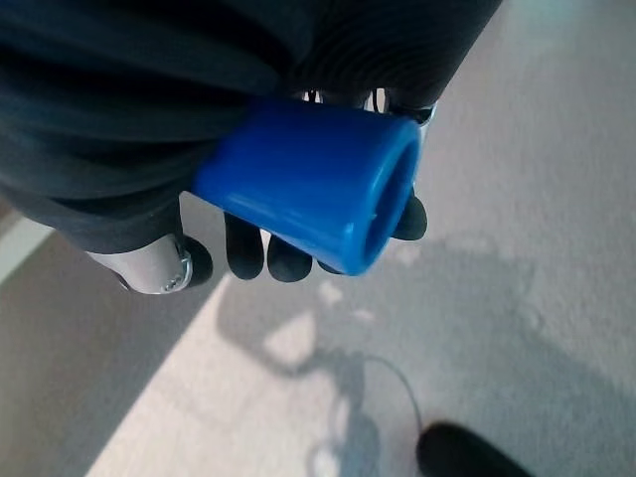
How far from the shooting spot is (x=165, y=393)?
375mm

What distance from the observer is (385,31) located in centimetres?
6.8

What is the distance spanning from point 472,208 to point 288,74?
43.1 cm

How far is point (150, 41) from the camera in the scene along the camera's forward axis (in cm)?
4.4

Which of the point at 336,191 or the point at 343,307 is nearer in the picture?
the point at 336,191

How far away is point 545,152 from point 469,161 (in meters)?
0.104

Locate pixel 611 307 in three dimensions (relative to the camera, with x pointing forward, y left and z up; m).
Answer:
(0.336, -0.336, -0.061)

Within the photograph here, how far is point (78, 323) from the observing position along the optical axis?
43.2cm

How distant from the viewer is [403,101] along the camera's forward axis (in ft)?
0.342

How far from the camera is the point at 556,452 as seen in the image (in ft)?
0.923

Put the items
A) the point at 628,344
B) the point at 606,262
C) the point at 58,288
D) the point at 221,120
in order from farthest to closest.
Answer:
1. the point at 58,288
2. the point at 606,262
3. the point at 628,344
4. the point at 221,120

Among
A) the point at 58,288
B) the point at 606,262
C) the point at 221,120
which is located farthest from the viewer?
the point at 58,288

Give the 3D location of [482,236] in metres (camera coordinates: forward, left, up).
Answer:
(0.410, -0.235, 0.021)

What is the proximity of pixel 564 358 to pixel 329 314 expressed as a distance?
24.8 cm

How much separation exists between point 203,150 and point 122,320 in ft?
1.430

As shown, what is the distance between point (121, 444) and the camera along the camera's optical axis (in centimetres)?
35.7

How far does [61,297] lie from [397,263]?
18.91 inches

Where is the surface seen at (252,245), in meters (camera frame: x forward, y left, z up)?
(0.128, 0.020, 0.002)

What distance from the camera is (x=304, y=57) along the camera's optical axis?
0.066m

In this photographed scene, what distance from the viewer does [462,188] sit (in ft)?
1.494

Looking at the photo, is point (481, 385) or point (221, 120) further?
point (481, 385)

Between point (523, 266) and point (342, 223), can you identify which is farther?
point (523, 266)

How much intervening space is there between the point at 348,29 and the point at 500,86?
2.106 ft
